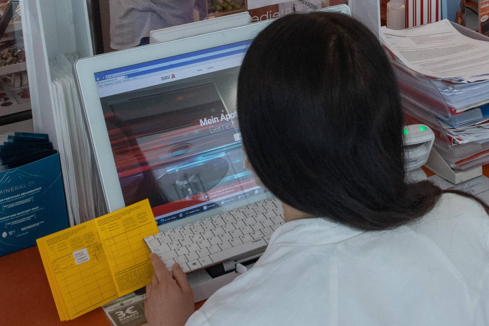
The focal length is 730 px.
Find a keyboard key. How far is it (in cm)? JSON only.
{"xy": [238, 250], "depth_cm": 117.9}
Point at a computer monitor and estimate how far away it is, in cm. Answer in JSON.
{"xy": [172, 124], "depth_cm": 123.6}
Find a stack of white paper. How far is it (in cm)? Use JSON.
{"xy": [74, 145], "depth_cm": 127.8}
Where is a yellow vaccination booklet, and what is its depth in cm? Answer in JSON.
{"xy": [98, 259], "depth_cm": 116.3}
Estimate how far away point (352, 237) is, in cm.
93.0
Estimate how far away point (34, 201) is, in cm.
125.3
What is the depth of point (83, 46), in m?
1.352
